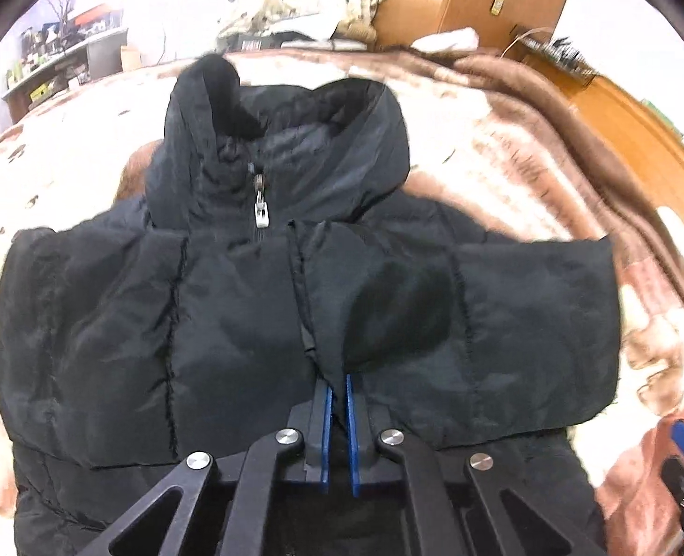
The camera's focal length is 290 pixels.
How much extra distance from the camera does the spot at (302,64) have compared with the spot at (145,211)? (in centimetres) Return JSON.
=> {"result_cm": 42}
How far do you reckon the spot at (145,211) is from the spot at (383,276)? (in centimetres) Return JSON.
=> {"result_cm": 21}
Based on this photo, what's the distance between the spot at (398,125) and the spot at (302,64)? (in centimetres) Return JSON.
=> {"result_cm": 59}
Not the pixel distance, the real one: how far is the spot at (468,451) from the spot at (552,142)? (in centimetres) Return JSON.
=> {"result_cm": 59}
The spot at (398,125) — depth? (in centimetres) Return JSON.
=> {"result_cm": 27}
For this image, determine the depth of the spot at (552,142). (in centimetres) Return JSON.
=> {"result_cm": 42}
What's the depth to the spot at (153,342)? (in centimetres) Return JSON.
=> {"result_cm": 13}
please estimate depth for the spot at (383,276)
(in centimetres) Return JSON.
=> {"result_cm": 14}
